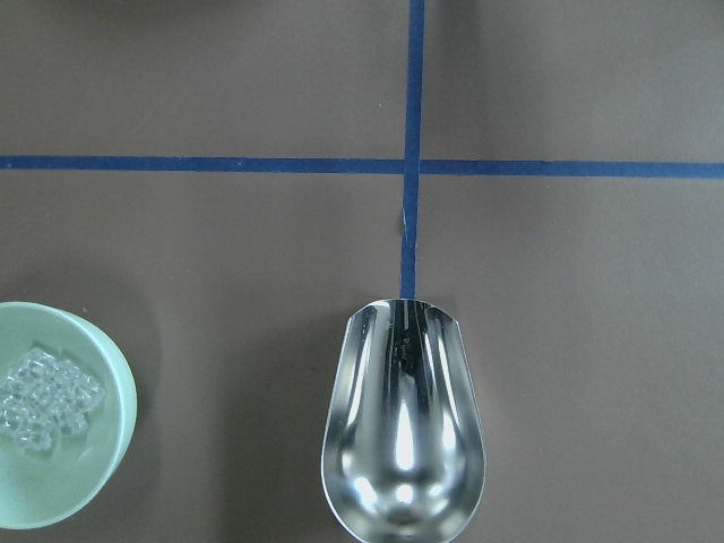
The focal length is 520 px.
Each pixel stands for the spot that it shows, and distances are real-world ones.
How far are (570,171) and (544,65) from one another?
0.073 metres

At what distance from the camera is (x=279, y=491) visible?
35.6 centimetres

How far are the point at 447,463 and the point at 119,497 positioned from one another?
23.1cm

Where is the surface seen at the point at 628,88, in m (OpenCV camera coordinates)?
(0.175, -0.120, 0.345)

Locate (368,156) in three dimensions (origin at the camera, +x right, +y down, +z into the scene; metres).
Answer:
(0.003, -0.077, 0.357)

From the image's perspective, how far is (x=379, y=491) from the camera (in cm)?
32.2

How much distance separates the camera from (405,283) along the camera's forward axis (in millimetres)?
353

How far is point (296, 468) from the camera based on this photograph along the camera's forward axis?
0.356 meters

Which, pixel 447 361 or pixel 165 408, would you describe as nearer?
pixel 447 361

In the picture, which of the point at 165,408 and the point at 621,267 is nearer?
the point at 621,267

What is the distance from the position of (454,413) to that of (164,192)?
0.247m

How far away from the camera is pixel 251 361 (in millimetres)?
360

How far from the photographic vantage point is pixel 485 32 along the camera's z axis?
352mm

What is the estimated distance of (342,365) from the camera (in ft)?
1.105

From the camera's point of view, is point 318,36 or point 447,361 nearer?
point 447,361

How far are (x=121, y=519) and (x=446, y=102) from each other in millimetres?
366

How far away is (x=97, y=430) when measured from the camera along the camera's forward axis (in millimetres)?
363

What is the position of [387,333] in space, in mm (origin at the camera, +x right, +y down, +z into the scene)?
(16, 41, 339)

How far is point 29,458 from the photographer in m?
0.362

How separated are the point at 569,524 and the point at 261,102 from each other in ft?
1.149

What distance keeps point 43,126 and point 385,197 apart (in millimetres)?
251
